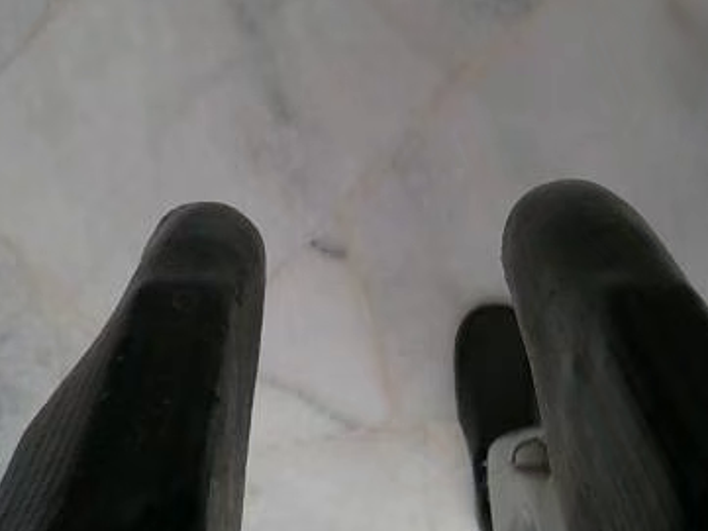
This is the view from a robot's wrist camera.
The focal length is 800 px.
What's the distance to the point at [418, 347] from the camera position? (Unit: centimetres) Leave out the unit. 64.8
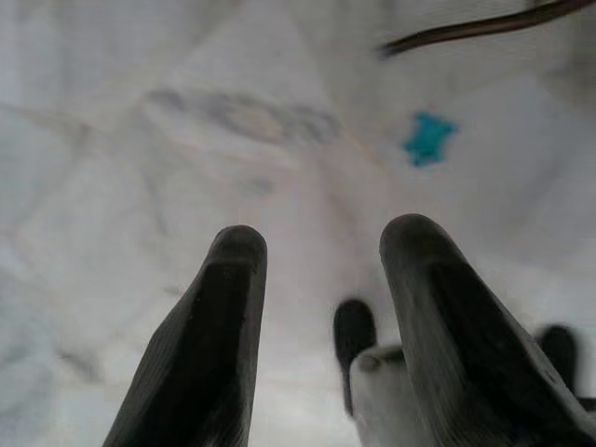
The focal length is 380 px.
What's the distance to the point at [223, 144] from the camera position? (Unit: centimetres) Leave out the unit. 68.9
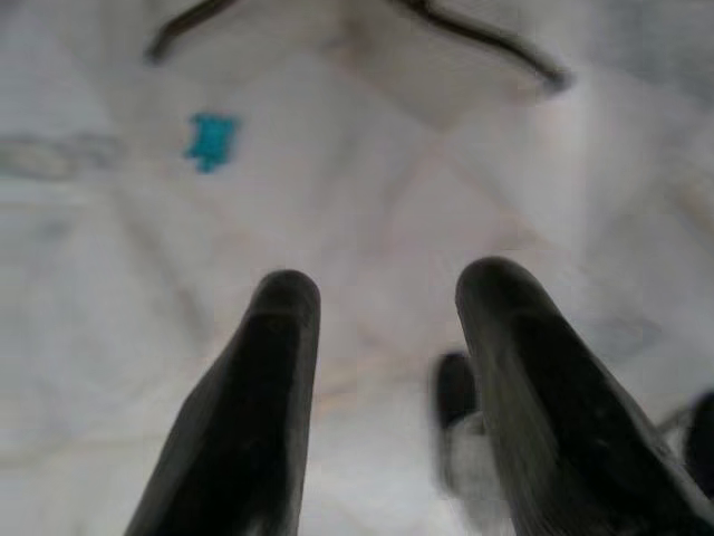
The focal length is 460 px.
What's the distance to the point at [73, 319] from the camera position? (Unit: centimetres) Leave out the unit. 72.5
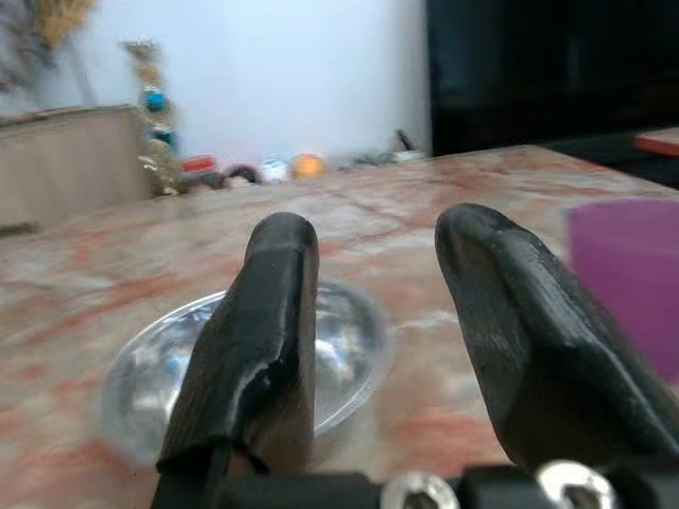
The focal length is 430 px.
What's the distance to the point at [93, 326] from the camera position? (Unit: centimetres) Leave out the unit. 36.6
